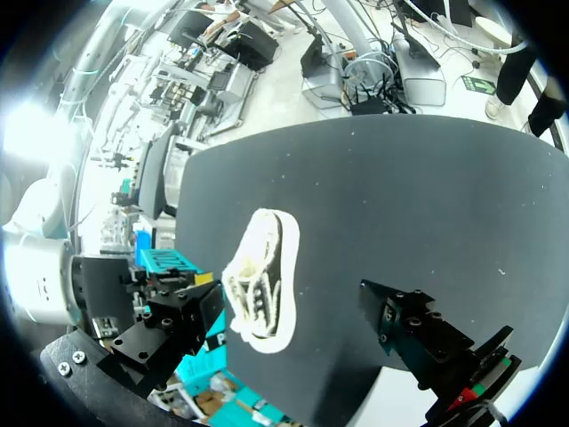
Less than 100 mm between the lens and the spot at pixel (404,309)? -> yes
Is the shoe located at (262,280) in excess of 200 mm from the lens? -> yes
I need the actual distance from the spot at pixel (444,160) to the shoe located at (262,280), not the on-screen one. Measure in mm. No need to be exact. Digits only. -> 296
